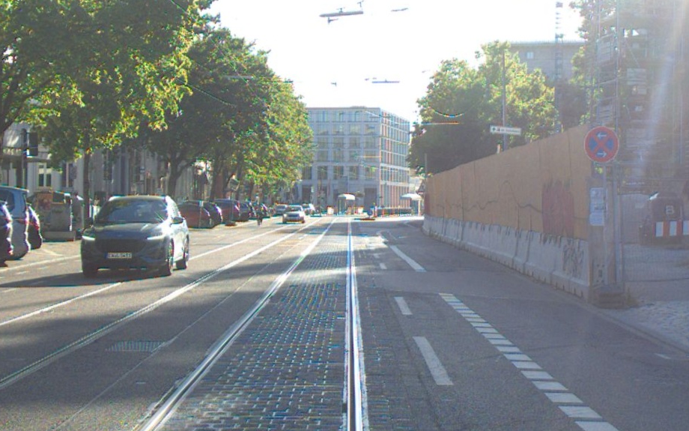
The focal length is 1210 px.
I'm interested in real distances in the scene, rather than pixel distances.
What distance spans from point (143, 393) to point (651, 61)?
53.4 metres

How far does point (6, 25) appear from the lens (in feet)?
102

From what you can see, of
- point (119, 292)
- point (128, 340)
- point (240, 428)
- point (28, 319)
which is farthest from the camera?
point (119, 292)

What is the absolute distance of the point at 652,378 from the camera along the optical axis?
11.2 m

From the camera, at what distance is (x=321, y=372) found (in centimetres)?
1091

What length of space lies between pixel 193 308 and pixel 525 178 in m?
14.2

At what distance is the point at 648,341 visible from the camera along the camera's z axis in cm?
1555

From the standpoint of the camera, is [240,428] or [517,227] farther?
[517,227]

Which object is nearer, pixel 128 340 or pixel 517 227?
pixel 128 340

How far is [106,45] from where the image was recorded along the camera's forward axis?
35545mm

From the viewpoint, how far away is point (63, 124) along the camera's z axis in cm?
4134

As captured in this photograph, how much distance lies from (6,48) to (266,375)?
24.6 metres

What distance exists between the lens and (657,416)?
9.07 metres

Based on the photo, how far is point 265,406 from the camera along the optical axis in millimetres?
9037

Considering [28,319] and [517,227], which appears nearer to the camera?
[28,319]

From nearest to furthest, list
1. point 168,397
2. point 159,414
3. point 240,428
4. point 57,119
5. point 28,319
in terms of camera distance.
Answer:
point 240,428, point 159,414, point 168,397, point 28,319, point 57,119

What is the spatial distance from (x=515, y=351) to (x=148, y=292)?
944cm

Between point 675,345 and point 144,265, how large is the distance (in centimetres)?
1360

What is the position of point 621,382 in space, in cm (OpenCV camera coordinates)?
(250, 144, 1088)

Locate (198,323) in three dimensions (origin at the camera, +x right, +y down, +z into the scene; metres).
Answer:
(-1.85, 1.30, 15.37)

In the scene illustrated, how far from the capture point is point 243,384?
10208 mm

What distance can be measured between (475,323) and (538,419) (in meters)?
7.56

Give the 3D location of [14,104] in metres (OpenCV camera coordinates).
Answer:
(-9.46, -3.03, 34.99)
